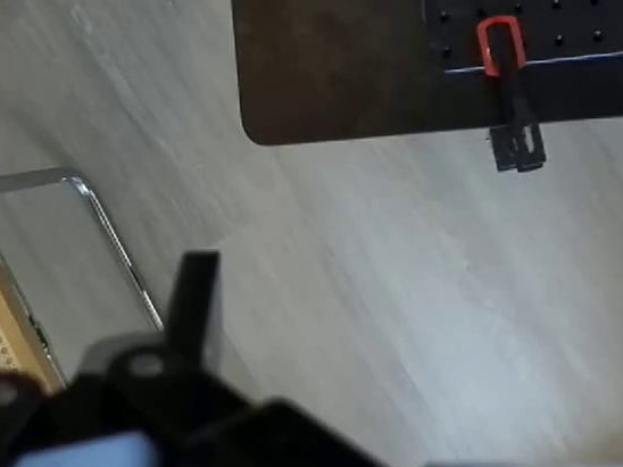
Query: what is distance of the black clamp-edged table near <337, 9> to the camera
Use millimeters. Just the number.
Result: 596
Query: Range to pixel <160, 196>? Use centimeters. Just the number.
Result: 141.4
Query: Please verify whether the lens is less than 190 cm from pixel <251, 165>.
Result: yes
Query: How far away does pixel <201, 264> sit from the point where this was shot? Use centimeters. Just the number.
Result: 14.7
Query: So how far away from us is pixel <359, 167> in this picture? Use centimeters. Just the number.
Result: 136.4
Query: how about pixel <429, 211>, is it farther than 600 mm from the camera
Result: yes
